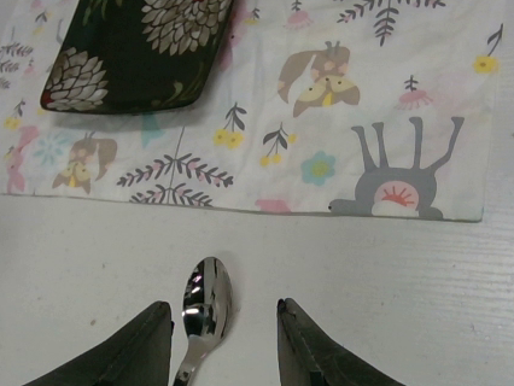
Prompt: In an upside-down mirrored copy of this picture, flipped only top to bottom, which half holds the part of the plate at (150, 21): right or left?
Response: left

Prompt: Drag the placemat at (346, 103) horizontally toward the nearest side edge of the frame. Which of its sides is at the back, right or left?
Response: left

